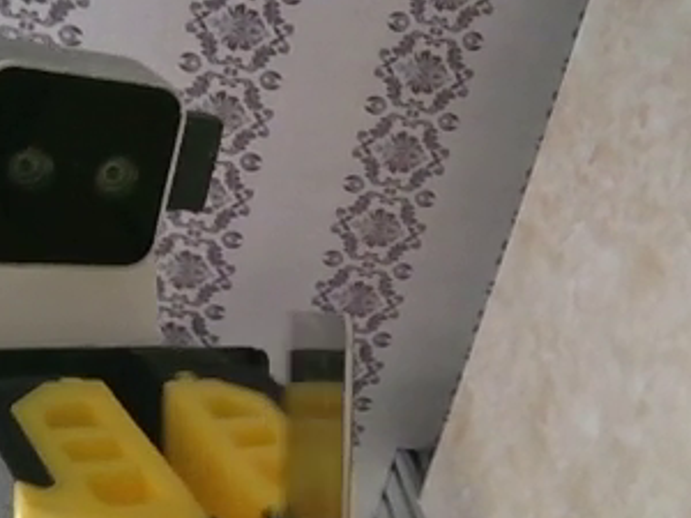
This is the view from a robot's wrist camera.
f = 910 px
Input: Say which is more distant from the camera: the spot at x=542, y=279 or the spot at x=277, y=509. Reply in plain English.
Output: The farther one is the spot at x=542, y=279.
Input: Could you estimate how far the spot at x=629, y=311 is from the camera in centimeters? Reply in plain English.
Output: Around 46.4 centimeters.
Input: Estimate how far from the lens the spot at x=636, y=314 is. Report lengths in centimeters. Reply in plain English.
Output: Somewhere near 45.7 centimeters.
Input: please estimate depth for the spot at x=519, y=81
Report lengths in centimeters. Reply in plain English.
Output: Maybe 65.3 centimeters.
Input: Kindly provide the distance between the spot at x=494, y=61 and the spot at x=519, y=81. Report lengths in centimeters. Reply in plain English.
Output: Straight line: 2.5 centimeters.
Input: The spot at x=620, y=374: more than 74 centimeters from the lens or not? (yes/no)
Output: no
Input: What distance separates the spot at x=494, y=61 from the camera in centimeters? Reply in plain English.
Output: Somewhere near 64.4 centimeters.
